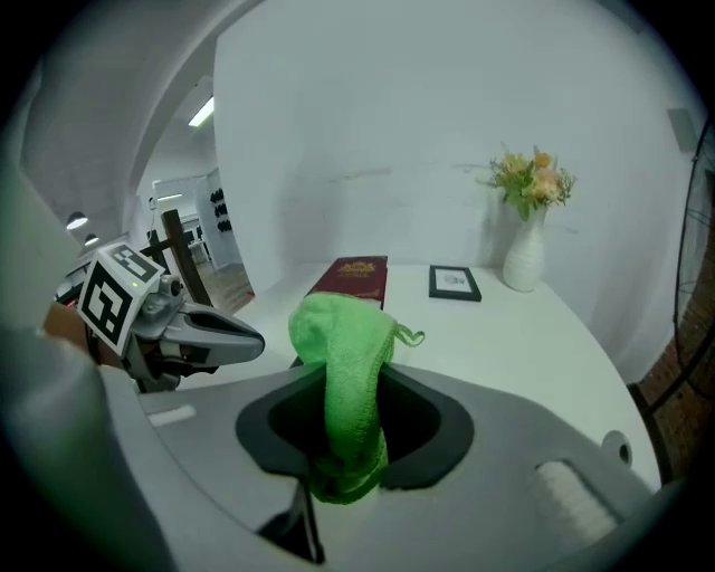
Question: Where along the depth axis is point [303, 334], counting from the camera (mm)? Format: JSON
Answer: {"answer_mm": 123}

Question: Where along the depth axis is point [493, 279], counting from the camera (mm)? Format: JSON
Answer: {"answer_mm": 373}

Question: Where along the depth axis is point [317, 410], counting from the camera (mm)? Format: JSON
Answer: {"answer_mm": 81}

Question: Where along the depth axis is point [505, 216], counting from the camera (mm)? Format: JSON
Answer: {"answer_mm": 365}

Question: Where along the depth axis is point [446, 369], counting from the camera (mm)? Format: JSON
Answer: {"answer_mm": 199}

